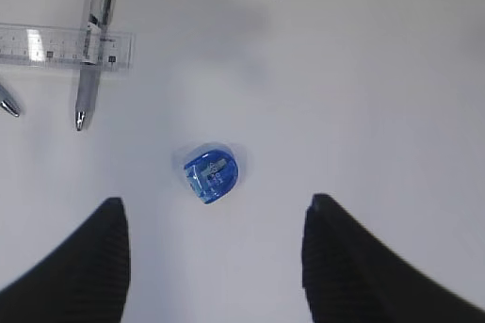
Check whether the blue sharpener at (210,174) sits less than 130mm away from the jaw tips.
no
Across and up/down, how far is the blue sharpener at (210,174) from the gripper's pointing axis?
1mm to the right and 122mm down
